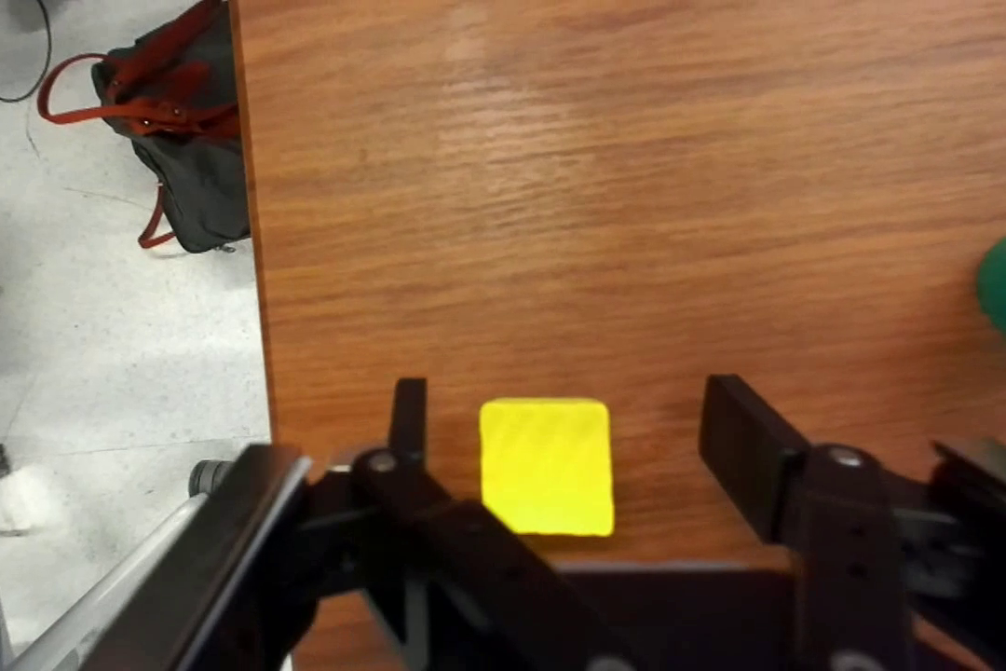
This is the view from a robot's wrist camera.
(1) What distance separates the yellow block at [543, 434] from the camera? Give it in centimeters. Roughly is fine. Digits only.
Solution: 17
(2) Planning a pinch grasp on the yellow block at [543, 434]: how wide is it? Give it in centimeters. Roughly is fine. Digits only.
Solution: 3
